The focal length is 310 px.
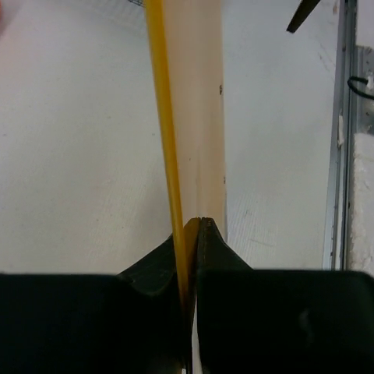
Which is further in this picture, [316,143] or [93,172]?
[316,143]

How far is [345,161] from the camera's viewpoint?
465 millimetres

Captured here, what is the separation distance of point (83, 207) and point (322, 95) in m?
0.42

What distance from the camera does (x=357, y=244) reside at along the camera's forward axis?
0.41 meters

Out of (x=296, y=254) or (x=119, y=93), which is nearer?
(x=296, y=254)

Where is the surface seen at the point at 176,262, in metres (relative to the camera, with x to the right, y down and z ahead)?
(-0.003, 0.022, 0.090)

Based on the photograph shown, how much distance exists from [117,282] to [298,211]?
42.1cm

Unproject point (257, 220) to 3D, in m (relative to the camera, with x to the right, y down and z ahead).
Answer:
(0.096, 0.045, 0.406)

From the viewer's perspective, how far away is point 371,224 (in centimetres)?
42.4

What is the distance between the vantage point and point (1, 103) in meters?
0.41

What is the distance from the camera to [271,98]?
0.49 meters

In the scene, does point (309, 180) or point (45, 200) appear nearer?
point (45, 200)

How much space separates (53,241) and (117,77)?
24.9 centimetres

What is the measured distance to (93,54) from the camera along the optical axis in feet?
1.52

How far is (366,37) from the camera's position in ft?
1.88

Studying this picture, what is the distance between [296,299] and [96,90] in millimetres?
458

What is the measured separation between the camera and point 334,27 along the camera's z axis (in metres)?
0.58
